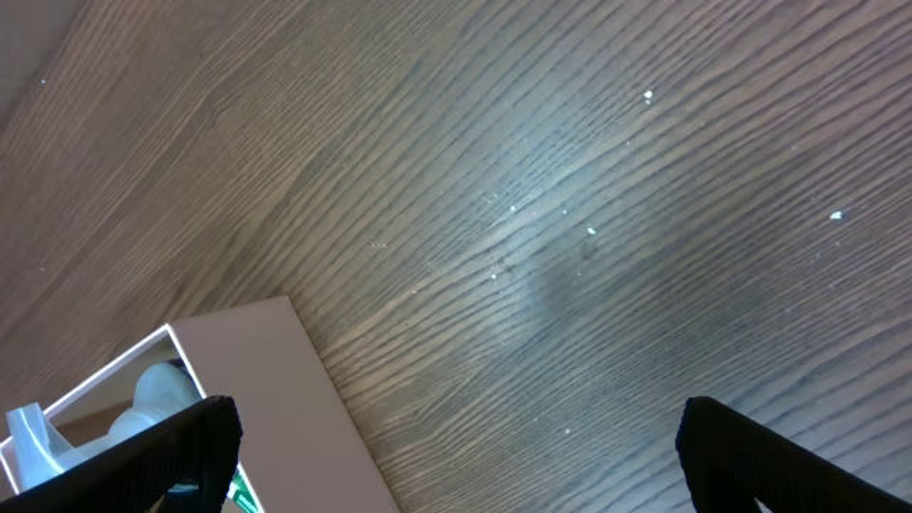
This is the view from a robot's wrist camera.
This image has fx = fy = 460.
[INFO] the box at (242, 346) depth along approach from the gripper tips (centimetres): 17
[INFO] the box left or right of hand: left
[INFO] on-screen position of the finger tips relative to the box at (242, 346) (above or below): below
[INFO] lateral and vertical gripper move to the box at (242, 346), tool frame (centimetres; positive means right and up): -13, -10
